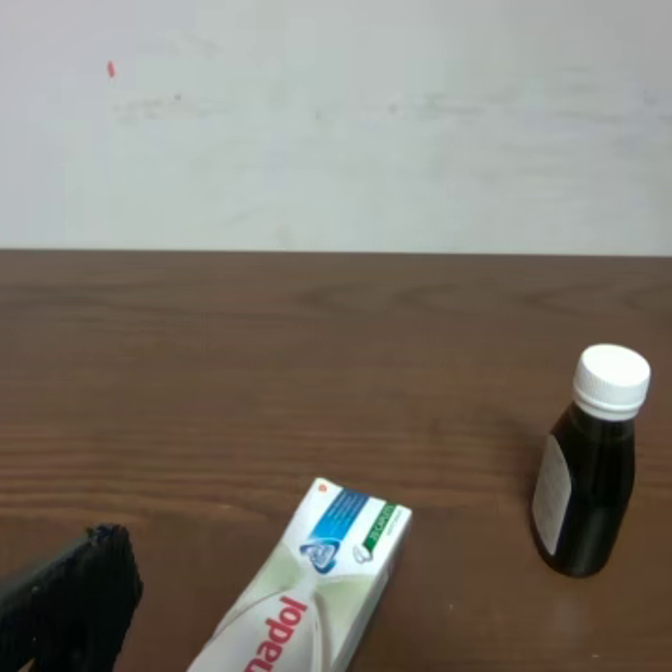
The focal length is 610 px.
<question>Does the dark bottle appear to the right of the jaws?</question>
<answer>yes</answer>
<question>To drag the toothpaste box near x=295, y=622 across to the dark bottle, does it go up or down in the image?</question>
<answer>up</answer>
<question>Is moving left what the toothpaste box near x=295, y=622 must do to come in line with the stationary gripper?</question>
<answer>no</answer>
